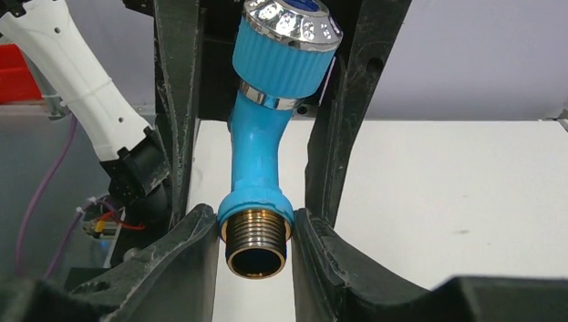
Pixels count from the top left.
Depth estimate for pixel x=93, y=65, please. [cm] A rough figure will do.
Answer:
46
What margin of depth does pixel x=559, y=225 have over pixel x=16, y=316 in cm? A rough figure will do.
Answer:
57
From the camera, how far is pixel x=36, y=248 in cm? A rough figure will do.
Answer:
55
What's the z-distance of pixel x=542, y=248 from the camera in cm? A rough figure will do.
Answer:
57
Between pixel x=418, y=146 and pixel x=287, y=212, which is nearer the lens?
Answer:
pixel x=287, y=212
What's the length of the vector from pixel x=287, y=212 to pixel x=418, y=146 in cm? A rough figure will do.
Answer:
64
